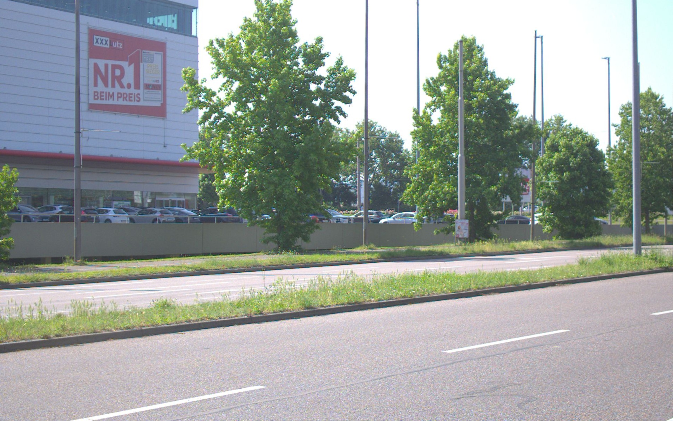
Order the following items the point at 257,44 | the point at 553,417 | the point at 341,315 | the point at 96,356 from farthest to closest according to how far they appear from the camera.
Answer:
the point at 257,44 → the point at 341,315 → the point at 96,356 → the point at 553,417

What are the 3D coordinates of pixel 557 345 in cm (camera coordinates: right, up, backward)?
(257, -159, -1377)

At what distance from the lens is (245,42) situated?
47677 mm

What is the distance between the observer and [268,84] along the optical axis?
49.5 meters

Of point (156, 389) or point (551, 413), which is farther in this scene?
point (156, 389)

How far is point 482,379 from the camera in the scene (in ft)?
36.1

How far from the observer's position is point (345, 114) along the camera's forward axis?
158 ft

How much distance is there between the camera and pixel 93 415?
9.13 m

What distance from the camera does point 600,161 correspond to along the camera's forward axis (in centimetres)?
7073

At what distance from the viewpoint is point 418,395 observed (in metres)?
10.1

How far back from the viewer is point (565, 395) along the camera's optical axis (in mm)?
10054

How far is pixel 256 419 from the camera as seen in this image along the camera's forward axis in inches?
350

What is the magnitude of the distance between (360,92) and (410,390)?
37.9 m

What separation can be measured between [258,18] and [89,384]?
123 ft

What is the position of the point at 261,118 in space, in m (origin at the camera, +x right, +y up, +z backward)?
(-2.83, 3.37, -46.50)

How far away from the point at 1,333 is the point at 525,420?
6.61 m

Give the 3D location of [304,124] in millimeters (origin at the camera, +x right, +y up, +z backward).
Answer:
(-1184, 3166, -46953)

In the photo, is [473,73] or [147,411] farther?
[473,73]

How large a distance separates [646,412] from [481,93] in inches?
1999

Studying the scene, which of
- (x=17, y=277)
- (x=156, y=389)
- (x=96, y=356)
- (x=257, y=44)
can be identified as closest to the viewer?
(x=156, y=389)

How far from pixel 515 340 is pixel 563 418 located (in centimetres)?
513

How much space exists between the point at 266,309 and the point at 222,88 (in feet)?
107

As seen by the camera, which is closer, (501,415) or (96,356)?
(501,415)
